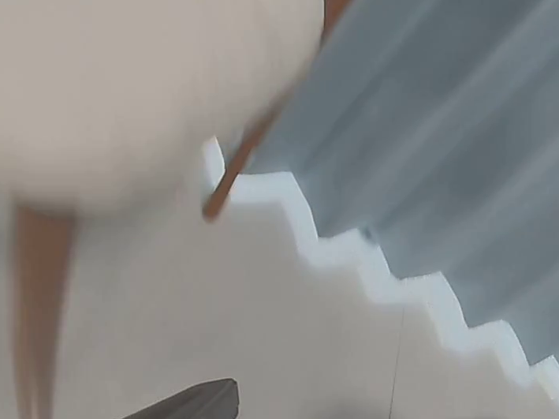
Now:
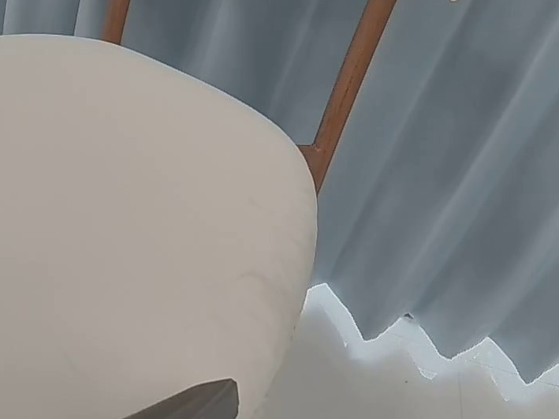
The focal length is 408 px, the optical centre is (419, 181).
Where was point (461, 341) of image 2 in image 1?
[415, 267]
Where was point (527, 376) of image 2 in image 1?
[471, 323]
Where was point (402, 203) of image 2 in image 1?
[391, 106]
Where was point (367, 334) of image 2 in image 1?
[323, 234]
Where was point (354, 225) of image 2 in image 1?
[335, 121]
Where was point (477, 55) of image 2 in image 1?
out of view
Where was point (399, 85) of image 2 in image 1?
out of view
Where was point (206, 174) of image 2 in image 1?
out of view
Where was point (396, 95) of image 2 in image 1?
out of view
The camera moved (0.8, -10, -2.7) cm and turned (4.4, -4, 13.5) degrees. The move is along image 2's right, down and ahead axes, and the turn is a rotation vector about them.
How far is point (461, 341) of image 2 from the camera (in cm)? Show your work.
In image 1: (415, 267)
Lens distortion: too large to triangulate
Depth by eye ≈ 76.8 cm
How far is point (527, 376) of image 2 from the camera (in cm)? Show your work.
In image 1: (471, 323)
Lens distortion: too large to triangulate
Depth by eye ≈ 82.2 cm
